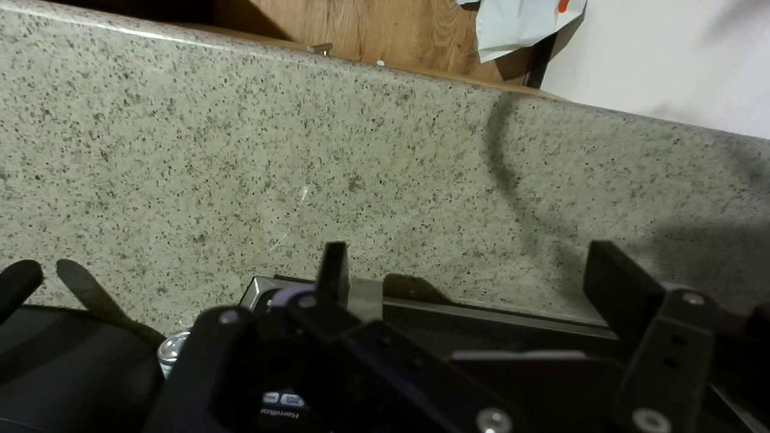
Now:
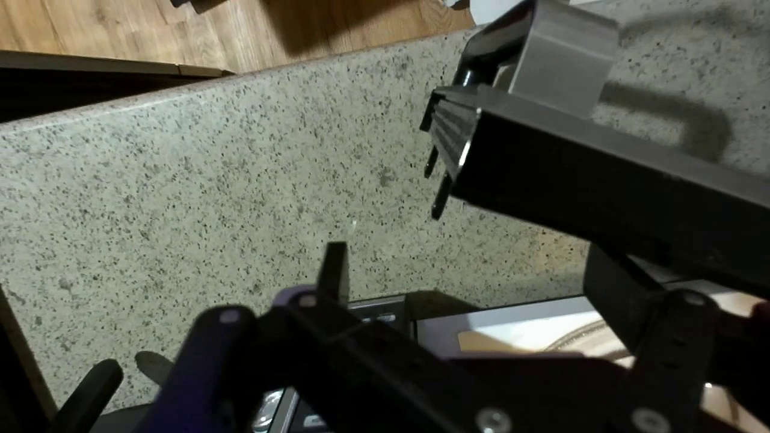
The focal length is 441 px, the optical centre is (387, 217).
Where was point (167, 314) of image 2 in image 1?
[104, 233]
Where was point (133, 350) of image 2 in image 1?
[57, 256]
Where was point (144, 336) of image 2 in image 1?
[72, 246]
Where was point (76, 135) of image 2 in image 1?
[61, 35]
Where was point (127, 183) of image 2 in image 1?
[102, 101]
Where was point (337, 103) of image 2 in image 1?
[335, 105]
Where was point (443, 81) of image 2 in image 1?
[434, 122]
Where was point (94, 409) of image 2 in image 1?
[10, 308]
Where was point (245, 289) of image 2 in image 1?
[190, 236]
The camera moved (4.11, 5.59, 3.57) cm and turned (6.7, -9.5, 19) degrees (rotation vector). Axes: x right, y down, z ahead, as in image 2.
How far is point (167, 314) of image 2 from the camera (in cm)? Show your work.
Same point in image 1: (104, 233)
Lens distortion: small
Without the rotation = (104, 233) rotated by (-6.7, 9.5, -19) degrees = (219, 355)
Shift in x = 219 − 167 = 52 px
Pixels from centre = 219 − 387 = -168 px
Depth = (focal length × move right − pixels from centre × move ahead) ÷ shift = (441 × 4.11 − (-168) × 3.57) ÷ 52 = (1812.51 − (-599.76)) ÷ 52 = 2412.27 ÷ 52 = 46.4 cm
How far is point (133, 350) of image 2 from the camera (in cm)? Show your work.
Same point in image 1: (57, 256)
Lens distortion: small
Without the rotation = (57, 256) rotated by (-6.7, 9.5, -19) degrees = (186, 389)
Shift in x = 186 − 133 = 53 px
Pixels from centre = 186 − 387 = -201 px
Depth = (focal length × move right − pixels from centre × move ahead) ÷ shift = (441 × 4.11 − (-201) × 3.57) ÷ 53 = (1812.51 − (-717.57)) ÷ 53 = 2530.08 ÷ 53 = 47.7 cm
